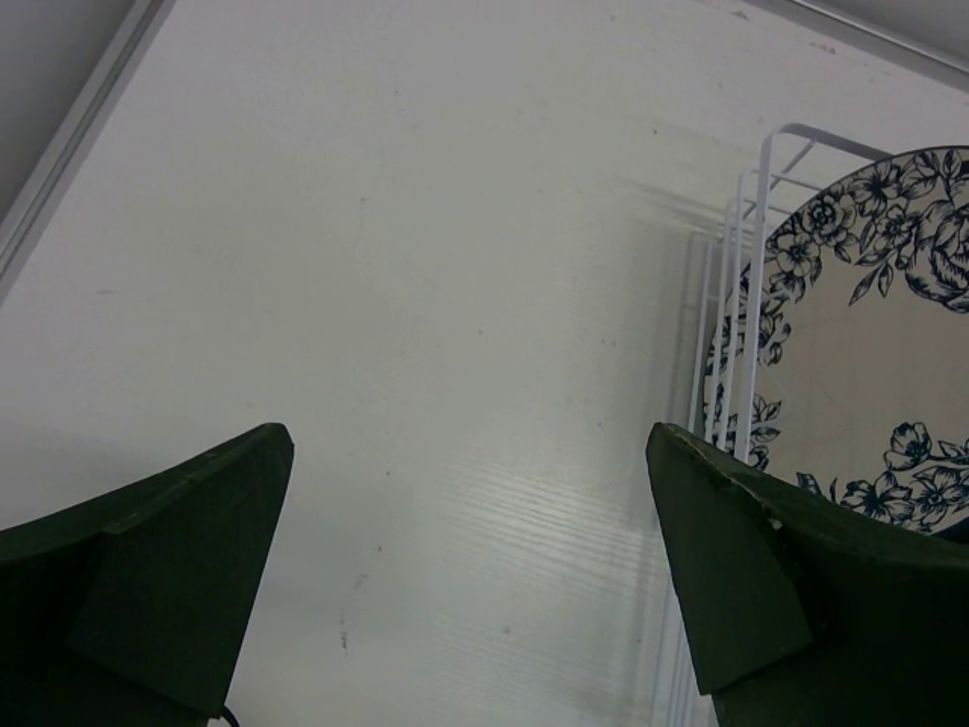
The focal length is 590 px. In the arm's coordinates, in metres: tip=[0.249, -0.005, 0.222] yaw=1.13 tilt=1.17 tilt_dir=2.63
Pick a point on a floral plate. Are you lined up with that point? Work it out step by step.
Floral plate: pixel (863, 341)
Spot straight below the gripper: (416, 497)
Error right in the picture ≈ 0.225 m
Error up in the picture ≈ 0.075 m
Picture right, in the arm's axes = (cos(yaw), sin(yaw)) = (cos(1.13), sin(1.13)) = (0.427, 0.904)
Picture up, in the arm's axes = (-sin(yaw), cos(yaw)) = (-0.904, 0.427)
Move = error right × picture right + error up × picture up = 0.225 × (0.427, 0.904) + 0.075 × (-0.904, 0.427) = (0.028, 0.235) m
Target = tip + move = (0.249, -0.005) + (0.028, 0.235) = (0.277, 0.230) m
Distance to move = √(0.028² + 0.235²) = 0.237 m
Lined up (within 0.02 m)? 0.237 ≥ 0.02, so no
